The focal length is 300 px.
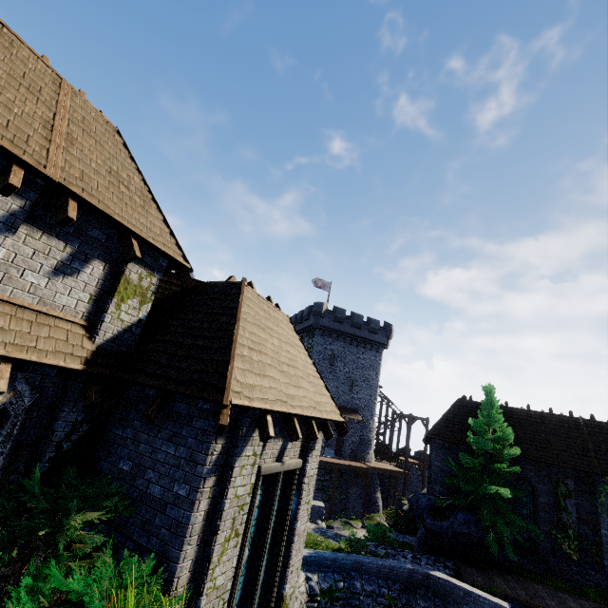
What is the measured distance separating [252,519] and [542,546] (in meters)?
21.3

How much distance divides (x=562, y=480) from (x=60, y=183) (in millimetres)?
27290

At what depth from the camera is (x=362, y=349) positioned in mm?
38938

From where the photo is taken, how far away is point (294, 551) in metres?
8.55

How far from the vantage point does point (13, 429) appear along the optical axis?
5289 mm

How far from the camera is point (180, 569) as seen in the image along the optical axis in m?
5.09

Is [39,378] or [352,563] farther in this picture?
[352,563]

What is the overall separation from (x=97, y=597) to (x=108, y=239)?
6110 mm

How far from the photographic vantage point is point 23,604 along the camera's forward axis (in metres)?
3.61

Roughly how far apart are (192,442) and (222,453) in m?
0.62

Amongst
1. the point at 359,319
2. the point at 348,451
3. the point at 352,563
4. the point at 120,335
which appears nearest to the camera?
the point at 120,335

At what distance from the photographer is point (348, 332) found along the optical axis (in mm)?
38156

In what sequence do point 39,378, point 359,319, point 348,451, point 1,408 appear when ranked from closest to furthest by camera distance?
1. point 1,408
2. point 39,378
3. point 348,451
4. point 359,319

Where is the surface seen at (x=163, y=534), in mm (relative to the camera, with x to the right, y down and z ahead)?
(-2458, 4041, 5332)

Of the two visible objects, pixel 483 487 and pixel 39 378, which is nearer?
pixel 39 378

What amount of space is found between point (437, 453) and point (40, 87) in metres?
26.3

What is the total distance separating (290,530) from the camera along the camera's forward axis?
28.1ft

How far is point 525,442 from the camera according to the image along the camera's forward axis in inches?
792

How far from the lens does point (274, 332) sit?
9094mm

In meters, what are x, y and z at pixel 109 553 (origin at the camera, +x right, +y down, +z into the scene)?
(-3.05, 3.91, 4.77)

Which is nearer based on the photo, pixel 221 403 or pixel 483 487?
pixel 221 403

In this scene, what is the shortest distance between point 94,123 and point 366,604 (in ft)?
60.5

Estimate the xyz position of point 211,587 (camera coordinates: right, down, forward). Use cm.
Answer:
(-167, 511, 548)
